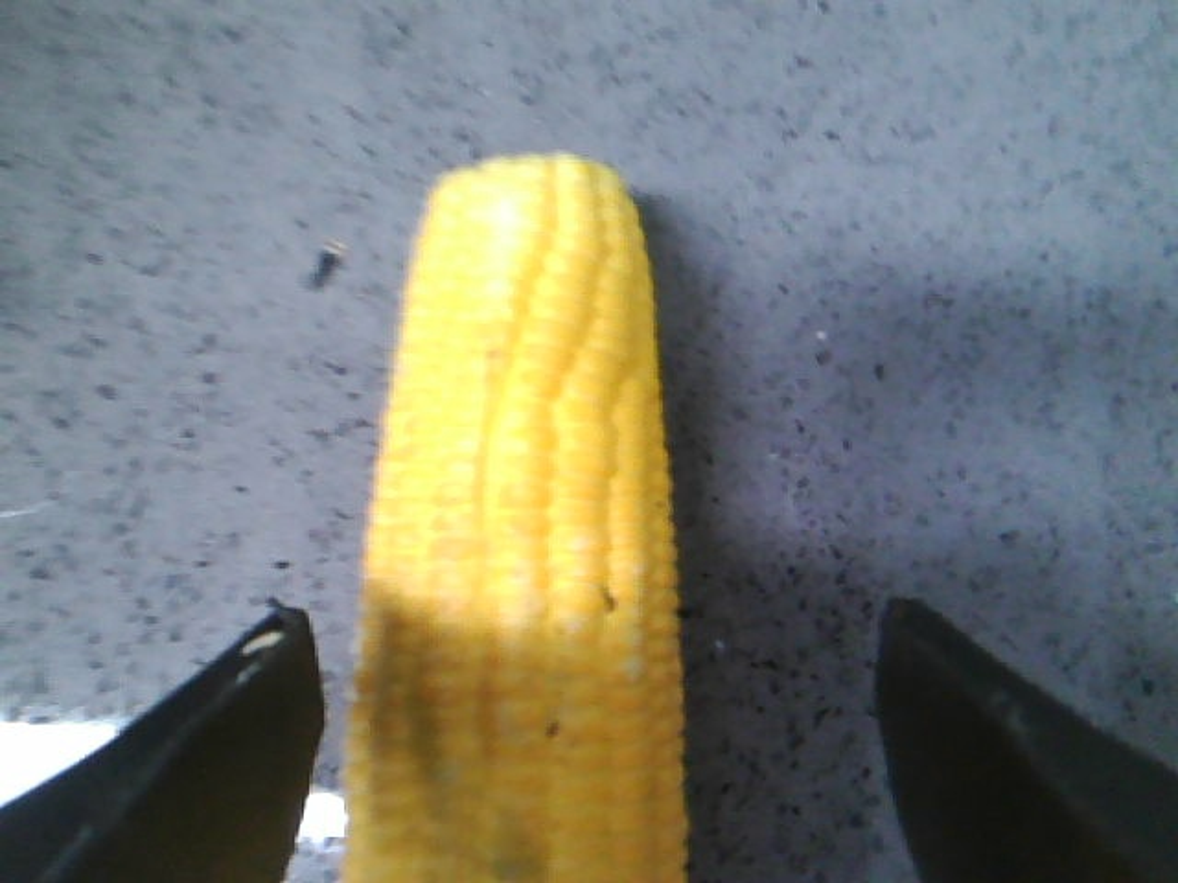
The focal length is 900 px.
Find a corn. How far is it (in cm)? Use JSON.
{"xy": [518, 722], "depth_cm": 12.0}
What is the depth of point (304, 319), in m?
0.18
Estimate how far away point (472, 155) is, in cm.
18.7
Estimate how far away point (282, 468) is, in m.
0.17
